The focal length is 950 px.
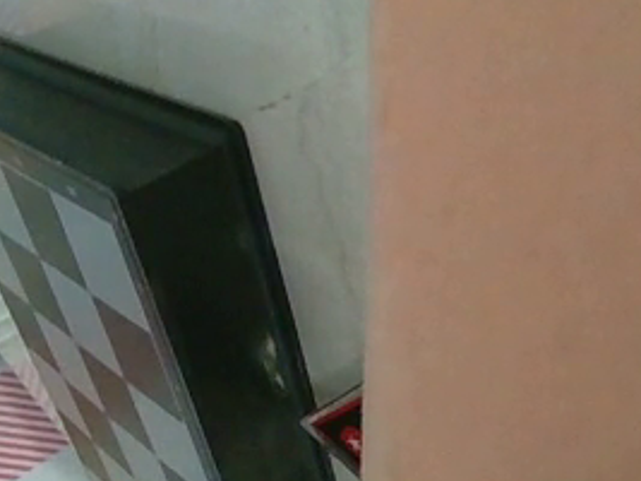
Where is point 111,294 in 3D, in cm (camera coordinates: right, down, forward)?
(-6.7, 1.8, 30.8)

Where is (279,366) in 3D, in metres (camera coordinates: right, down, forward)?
(-0.013, 0.043, 0.316)

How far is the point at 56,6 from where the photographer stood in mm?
335

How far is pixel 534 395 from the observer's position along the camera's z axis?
0.216ft

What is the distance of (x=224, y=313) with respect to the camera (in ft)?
0.964

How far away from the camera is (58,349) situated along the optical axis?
1.327ft

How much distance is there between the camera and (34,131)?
1.006 feet

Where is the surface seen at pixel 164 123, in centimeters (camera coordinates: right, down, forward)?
(-4.8, -3.5, 29.5)

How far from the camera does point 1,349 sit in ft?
2.434

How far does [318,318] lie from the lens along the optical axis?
29.6 centimetres

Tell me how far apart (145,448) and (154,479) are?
0.020 m

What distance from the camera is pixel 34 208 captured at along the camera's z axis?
326 millimetres

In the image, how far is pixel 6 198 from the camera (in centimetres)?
34.9
